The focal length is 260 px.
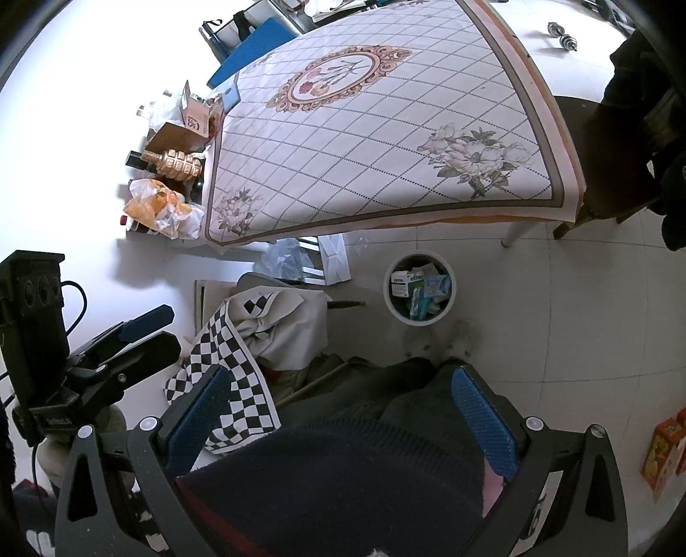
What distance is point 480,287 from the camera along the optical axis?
1046 mm

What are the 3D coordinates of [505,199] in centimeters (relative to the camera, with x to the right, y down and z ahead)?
(22.4, -11.8, 30.1)

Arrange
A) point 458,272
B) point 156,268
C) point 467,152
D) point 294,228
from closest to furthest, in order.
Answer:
point 467,152 → point 294,228 → point 156,268 → point 458,272

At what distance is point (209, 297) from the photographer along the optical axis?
3.134 feet

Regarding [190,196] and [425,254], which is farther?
[425,254]

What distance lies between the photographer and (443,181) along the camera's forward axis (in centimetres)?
34.7

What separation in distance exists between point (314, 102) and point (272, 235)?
12.76 inches

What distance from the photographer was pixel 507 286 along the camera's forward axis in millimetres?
991

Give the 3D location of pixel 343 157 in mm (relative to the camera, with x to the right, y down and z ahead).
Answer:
(2, -232, 443)

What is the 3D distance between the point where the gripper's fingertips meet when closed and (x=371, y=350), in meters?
1.148

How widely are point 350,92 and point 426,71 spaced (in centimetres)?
16.5

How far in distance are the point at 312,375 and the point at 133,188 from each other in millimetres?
843

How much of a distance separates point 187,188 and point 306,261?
76.4 cm

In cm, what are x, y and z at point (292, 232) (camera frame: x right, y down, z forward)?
(-10.4, -10.8, 53.5)

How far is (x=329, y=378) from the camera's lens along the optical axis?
989 millimetres

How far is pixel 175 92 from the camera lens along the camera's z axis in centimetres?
49.1

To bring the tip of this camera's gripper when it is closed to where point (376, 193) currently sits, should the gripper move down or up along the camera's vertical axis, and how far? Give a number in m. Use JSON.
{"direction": "up", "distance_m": 0.184}

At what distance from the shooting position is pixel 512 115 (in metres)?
0.286

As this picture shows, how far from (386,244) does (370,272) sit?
0.517 ft

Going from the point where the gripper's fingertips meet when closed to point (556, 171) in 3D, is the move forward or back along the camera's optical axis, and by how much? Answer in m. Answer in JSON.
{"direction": "forward", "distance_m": 0.125}

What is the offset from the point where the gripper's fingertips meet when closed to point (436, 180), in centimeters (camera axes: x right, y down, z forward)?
(13.7, -19.1, 22.4)

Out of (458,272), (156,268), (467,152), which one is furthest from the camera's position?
(458,272)

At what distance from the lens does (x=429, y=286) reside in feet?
3.041

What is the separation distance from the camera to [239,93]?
2.071ft

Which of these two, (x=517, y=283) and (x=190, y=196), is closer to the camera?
(x=190, y=196)

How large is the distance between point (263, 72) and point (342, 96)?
38.8cm
